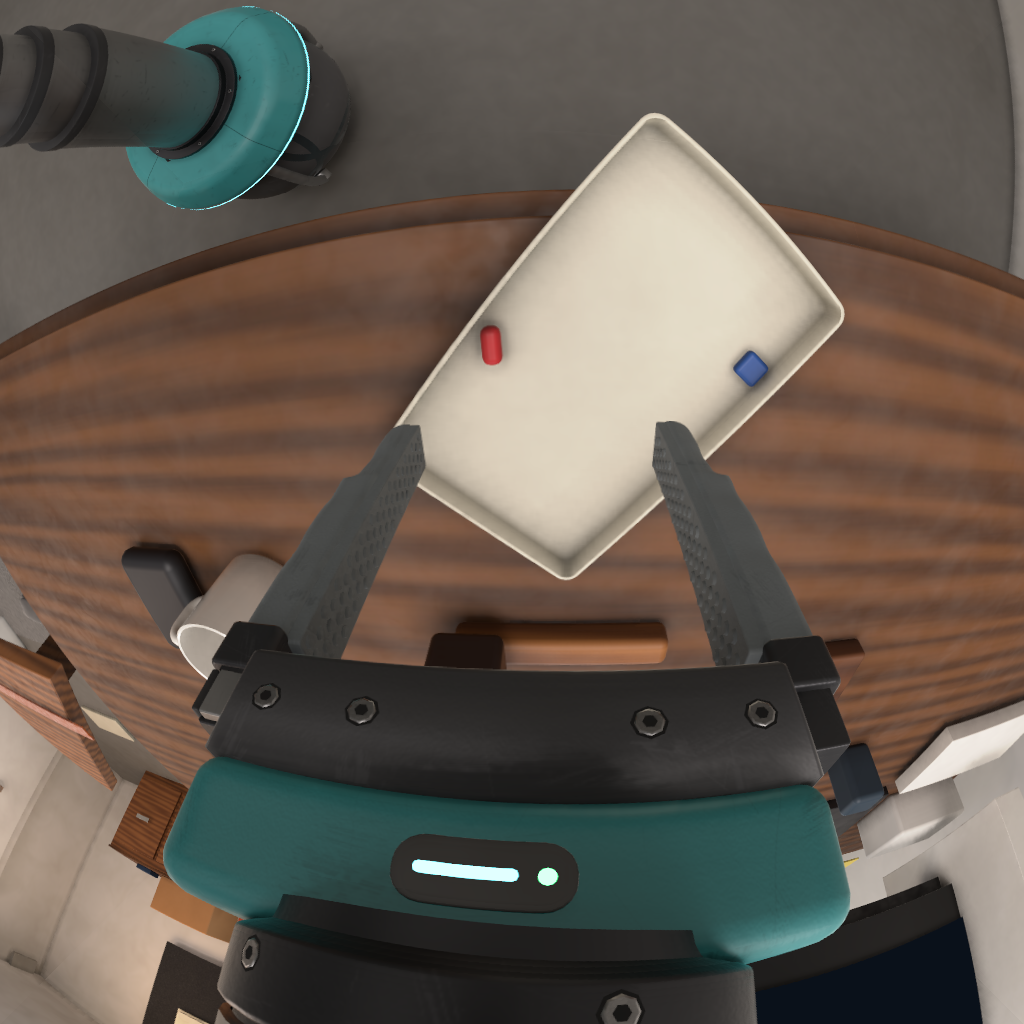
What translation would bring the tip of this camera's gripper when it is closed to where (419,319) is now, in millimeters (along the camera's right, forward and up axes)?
(-65, 108, 92)

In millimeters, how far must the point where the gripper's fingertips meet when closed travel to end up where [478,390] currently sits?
140

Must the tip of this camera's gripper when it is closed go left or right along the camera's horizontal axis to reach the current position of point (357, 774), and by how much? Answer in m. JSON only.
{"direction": "left", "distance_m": 0.027}

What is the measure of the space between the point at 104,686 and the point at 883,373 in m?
1.135

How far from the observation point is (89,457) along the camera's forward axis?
13.71 inches

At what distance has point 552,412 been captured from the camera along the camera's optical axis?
0.298m

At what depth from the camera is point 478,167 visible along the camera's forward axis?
0.808 meters

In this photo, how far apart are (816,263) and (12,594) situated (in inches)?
149.22

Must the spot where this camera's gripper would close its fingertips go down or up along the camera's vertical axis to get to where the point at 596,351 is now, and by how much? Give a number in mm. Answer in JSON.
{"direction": "up", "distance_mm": 71}

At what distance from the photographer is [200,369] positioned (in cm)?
29.7

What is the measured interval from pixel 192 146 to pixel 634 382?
0.731 meters

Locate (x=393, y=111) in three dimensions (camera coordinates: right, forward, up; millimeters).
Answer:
(-243, 739, 820)

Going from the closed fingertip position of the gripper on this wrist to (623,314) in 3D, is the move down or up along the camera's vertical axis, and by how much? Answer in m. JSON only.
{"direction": "up", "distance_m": 0.090}

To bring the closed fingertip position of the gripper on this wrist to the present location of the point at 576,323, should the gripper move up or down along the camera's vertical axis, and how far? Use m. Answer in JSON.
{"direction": "up", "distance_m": 0.085}

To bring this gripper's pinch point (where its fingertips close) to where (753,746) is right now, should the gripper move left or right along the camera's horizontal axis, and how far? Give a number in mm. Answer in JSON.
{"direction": "right", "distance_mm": 21}

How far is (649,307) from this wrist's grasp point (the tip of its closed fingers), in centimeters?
14.8

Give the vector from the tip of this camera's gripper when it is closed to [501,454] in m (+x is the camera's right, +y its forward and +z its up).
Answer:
(-0.016, 0.150, 0.014)

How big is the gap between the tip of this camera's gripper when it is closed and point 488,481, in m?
0.164

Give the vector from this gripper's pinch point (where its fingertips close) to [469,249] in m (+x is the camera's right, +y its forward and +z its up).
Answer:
(-0.033, 0.083, 0.126)

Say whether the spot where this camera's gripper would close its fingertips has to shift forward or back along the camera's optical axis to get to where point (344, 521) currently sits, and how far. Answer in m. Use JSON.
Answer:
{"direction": "back", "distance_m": 0.052}
